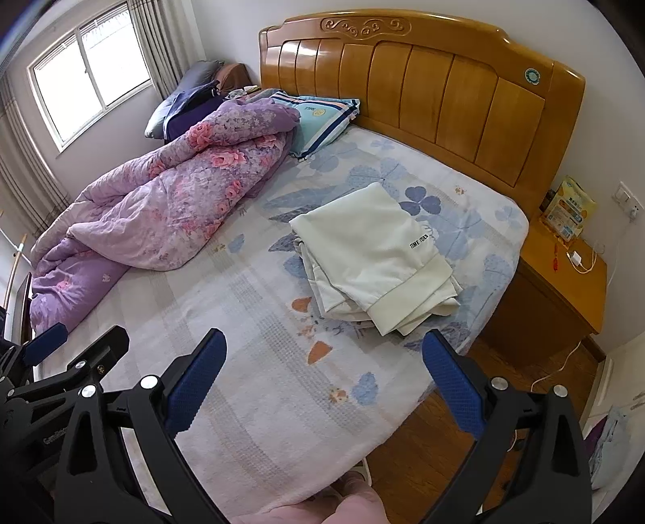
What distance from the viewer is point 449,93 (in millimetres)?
649

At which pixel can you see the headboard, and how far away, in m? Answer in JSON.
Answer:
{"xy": [423, 89], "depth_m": 0.716}

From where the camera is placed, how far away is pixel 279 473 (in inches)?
15.43

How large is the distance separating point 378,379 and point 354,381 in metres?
0.054

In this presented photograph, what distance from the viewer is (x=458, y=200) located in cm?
74.4

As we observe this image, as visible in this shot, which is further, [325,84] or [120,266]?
[325,84]

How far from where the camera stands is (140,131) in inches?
81.42

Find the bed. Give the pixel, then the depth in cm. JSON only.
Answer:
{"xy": [250, 403], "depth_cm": 48.8}

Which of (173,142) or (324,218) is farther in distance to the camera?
(173,142)

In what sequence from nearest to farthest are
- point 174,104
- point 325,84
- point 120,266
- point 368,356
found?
point 368,356 → point 120,266 → point 325,84 → point 174,104

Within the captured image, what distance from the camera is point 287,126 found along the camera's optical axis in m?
0.861

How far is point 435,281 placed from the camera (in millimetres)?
531

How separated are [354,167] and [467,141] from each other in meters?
0.452

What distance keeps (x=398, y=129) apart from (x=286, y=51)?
89.2cm

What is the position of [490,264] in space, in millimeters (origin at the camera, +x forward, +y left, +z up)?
(611, -492, 1)

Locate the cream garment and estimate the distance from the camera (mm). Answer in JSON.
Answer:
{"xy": [374, 253], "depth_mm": 545}

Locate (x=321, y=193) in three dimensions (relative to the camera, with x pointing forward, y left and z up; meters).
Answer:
(0.851, 0.003, 0.249)

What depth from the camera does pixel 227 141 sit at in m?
0.785

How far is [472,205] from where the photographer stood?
724mm

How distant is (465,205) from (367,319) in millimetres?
545
